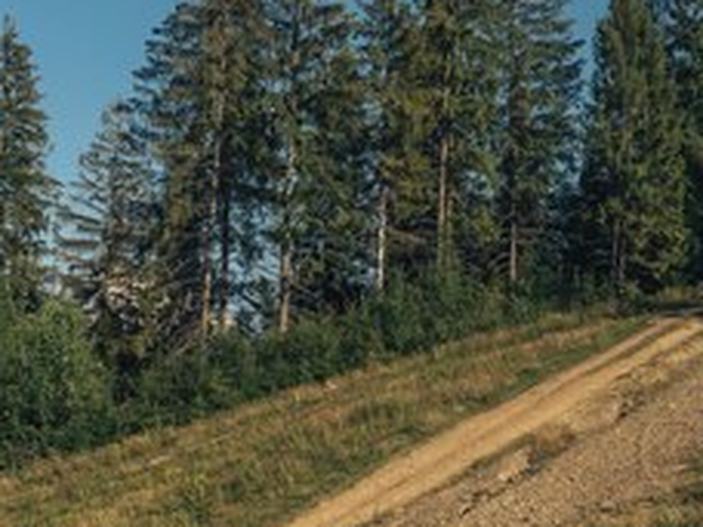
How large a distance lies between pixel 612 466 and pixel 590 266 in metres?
26.9

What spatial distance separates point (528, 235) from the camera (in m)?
55.4

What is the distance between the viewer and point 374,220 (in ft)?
161

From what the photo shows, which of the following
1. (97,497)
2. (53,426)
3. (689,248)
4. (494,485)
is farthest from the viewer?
(689,248)

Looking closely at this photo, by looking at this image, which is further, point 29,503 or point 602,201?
point 602,201

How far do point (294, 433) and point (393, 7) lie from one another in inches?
1041

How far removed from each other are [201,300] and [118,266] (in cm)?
1057

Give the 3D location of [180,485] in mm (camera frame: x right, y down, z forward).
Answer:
(-4570, 6153, 27591)

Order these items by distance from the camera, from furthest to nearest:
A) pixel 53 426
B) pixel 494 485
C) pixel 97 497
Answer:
pixel 53 426, pixel 97 497, pixel 494 485

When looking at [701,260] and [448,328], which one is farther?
[701,260]

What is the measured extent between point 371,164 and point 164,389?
1544cm

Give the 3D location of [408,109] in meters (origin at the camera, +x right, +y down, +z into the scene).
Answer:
(2.93, -7.35, 47.44)

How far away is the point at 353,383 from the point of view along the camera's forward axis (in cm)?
3826

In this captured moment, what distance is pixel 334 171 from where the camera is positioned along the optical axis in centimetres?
4785

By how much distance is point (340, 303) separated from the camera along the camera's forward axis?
53528 millimetres

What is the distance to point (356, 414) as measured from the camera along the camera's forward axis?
30.7 m

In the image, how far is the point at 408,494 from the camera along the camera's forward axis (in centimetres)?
2354

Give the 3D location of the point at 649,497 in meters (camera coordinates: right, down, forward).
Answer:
(6.33, 4.99, 19.72)

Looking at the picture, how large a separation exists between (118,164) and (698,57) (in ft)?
113

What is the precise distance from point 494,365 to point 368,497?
1161 centimetres

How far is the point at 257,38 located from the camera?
48699 millimetres

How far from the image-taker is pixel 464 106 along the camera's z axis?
49.9m

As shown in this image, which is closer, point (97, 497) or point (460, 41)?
point (97, 497)
